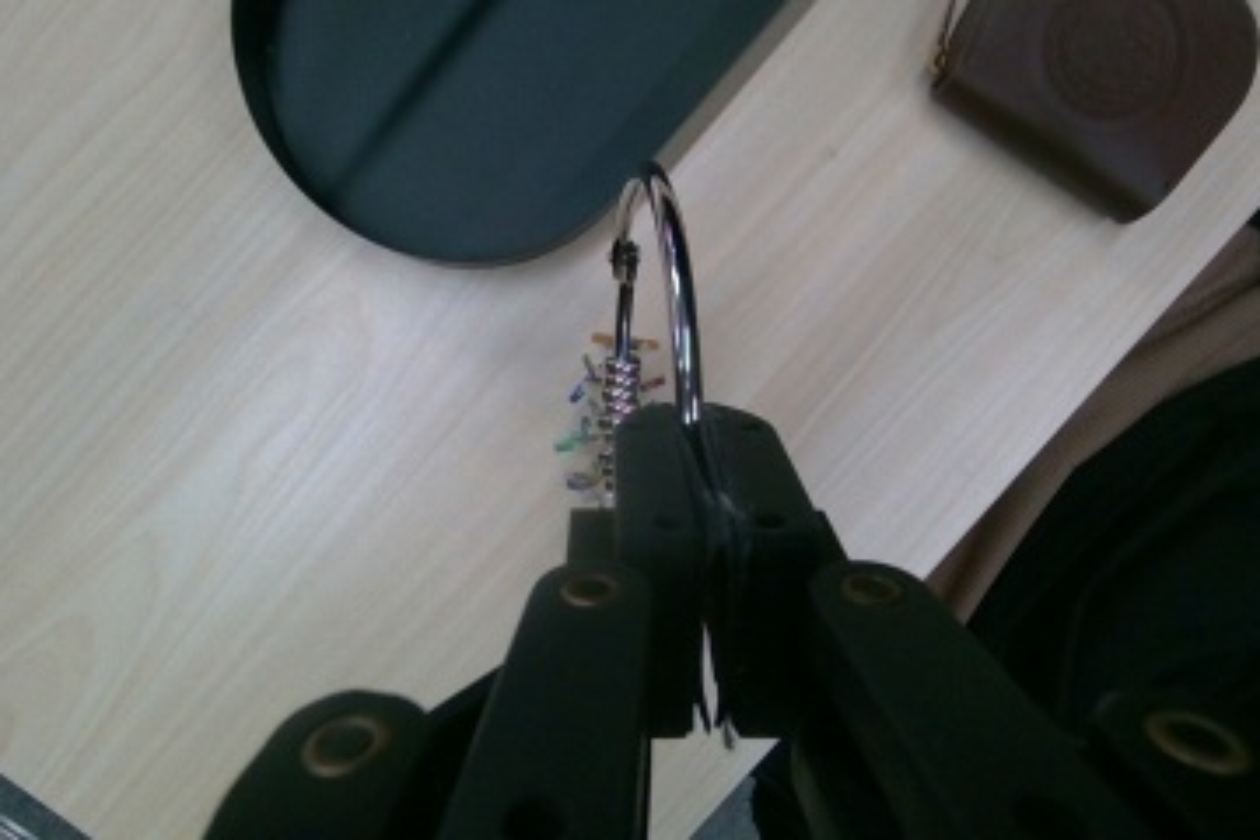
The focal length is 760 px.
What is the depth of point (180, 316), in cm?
29.0
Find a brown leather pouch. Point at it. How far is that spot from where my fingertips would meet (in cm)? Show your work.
Where the fingertips would meet: pixel (681, 470), depth ≈ 11.4 cm
Brown leather pouch: pixel (1104, 82), depth ≈ 27.9 cm
Ahead = object depth − fingertip depth = 27.9 − 11.4 = 16.5 cm
Right of the fingertips ≈ 17.1 cm
Down from the fingertips ≈ -13.3 cm
Distance = √(ahead² + right² + down²) = √(16.5² + 17.1² + (-13.3)²) = 27.2 cm
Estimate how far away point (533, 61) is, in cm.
29.0
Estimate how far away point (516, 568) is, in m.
0.310
